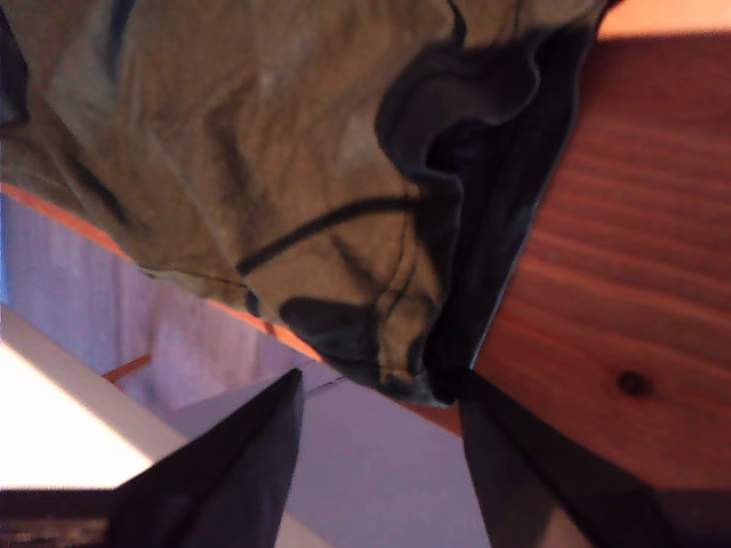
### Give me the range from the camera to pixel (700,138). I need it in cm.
About 9.7cm.

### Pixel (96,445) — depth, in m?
About 0.245m.

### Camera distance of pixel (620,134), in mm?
About 104mm.

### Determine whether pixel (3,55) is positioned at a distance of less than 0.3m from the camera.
Yes.

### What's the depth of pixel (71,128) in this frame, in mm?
About 208mm.

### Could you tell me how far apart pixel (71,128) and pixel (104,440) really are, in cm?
About 13.9cm.

